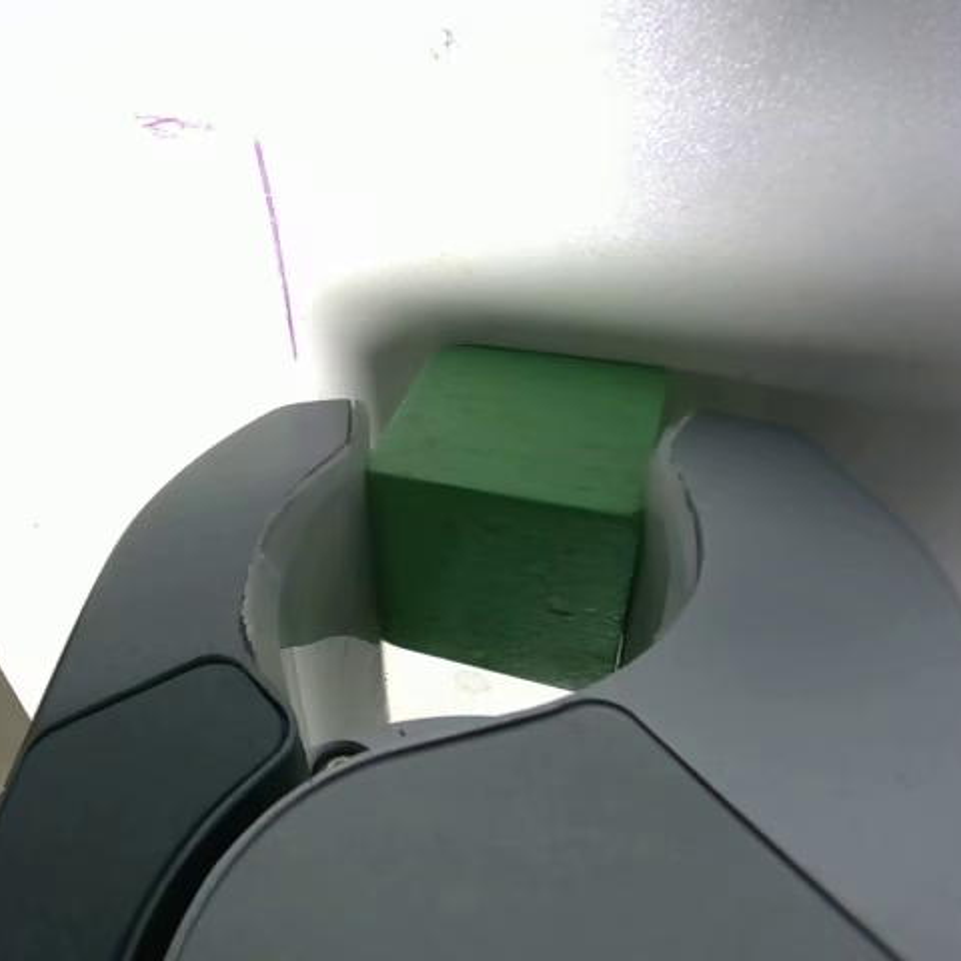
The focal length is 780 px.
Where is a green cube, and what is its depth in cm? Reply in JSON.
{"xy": [507, 469], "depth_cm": 10.8}
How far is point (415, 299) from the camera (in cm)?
14.0
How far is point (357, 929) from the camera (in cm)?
5.1
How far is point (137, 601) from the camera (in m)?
0.083
